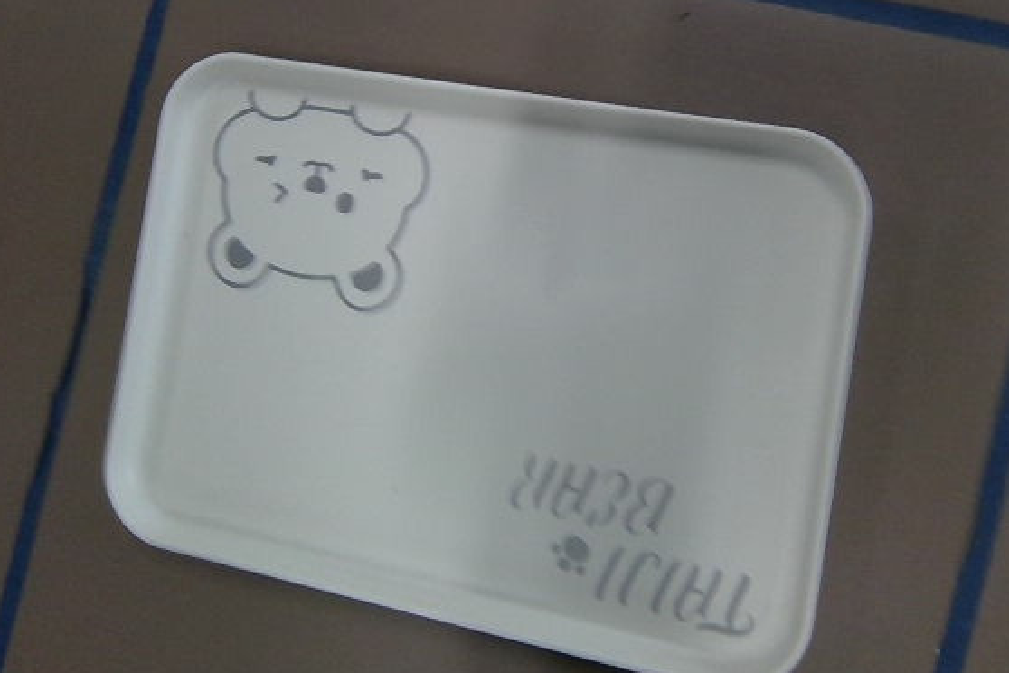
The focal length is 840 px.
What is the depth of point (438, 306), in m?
0.367
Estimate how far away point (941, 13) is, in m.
0.339
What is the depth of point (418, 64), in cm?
37.5
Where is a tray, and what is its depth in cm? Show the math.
Location: (485, 360)
Edges: (128, 315), (842, 418)
Size in the image = √((842 - 128)² + (418 - 315)²) = 721 px
Actual size ≈ 31.6 cm
Distance from the camera = focal length × actual size / size in the image = 840 × 31.6 / 721 = 36.8 cm
